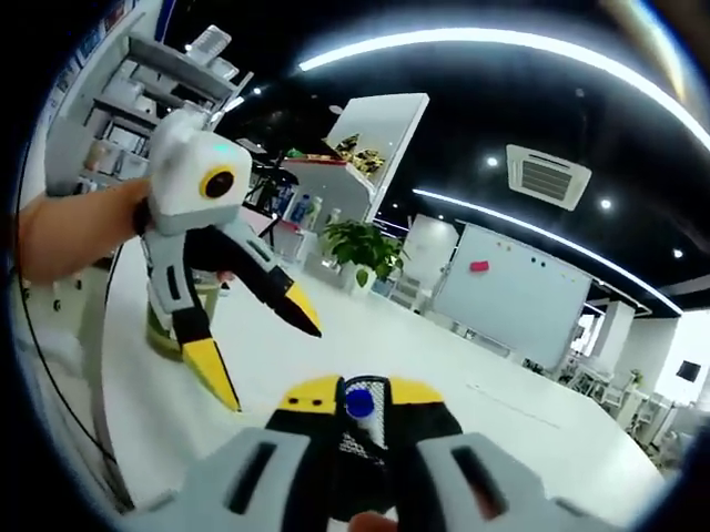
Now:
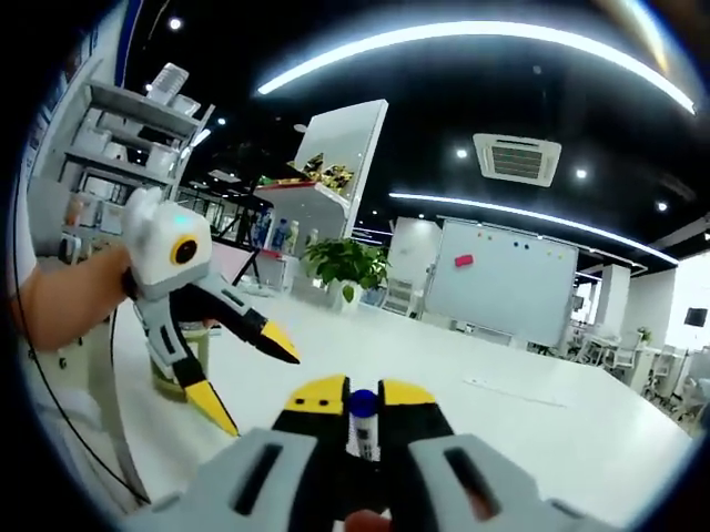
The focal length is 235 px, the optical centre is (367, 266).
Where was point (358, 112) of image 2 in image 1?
[399, 102]
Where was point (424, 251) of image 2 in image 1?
[439, 251]
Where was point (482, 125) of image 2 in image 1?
[517, 138]
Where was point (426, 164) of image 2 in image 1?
[456, 166]
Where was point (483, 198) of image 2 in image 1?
[505, 210]
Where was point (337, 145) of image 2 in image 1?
[373, 130]
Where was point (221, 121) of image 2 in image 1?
[256, 91]
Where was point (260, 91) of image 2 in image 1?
[300, 66]
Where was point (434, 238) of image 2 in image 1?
[450, 241]
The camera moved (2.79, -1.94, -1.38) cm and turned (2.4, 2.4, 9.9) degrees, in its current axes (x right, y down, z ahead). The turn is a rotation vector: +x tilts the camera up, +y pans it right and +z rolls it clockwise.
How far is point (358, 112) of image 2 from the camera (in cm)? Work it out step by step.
Match in image 1: (399, 102)
Lens distortion: too large to triangulate
Estimated depth: about 137.9 cm
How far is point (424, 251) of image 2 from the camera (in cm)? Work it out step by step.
Match in image 1: (439, 251)
Lens distortion: small
Without the rotation = (439, 251) rotated by (-2.4, -2.4, -9.9) degrees = (425, 250)
Parallax in x = 425 - 424 = 1 px, too small to triangulate
Estimated depth: about 513.1 cm
